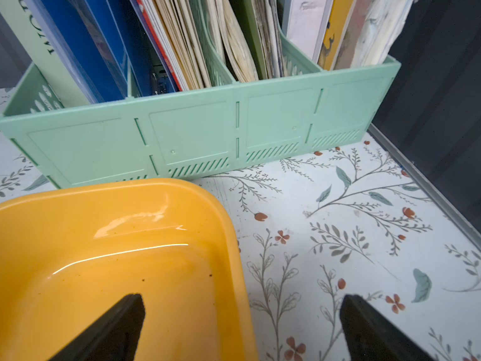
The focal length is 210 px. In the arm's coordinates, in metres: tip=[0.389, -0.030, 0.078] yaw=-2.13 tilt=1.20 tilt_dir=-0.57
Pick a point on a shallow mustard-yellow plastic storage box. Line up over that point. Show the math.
Shallow mustard-yellow plastic storage box: pixel (53, 253)
Spot straight below the gripper: (245, 306)
Gap right in the picture ≈ -0.141 m
Gap up in the picture ≈ 0.042 m
Picture right, in the arm's axes = (cos(yaw), sin(yaw)) = (cos(-2.13), sin(-2.13)) = (-0.531, -0.848)
Picture up, in the arm's axes = (-sin(yaw), cos(yaw)) = (0.848, -0.531)
Move = gap right · picture right + gap up · picture up = -0.141 · (-0.531, -0.848) + 0.042 · (0.848, -0.531) = (0.110, 0.097) m
Goal = tip + move = (0.389, -0.030) + (0.110, 0.097) = (0.499, 0.067) m
Distance to move = √(0.110² + 0.097²) = 0.147 m
Already lined up (within 0.02 m)? 0.147 ≥ 0.02, so no
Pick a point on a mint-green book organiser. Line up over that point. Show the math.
Mint-green book organiser: pixel (229, 126)
Spot straight below the gripper: (245, 306)
Gap right in the picture ≈ -0.016 m
Gap up in the picture ≈ 0.142 m
Picture right, in the arm's axes = (cos(yaw), sin(yaw)) = (cos(-2.13), sin(-2.13)) = (-0.531, -0.848)
Picture up, in the arm's axes = (-sin(yaw), cos(yaw)) = (0.848, -0.531)
Move = gap right · picture right + gap up · picture up = -0.016 · (-0.531, -0.848) + 0.142 · (0.848, -0.531) = (0.129, -0.062) m
Goal = tip + move = (0.389, -0.030) + (0.129, -0.062) = (0.518, -0.092) m
Distance to move = √(0.129² + (-0.062)²) = 0.143 m
Already lined up (within 0.02 m)? 0.143 ≥ 0.02, so no
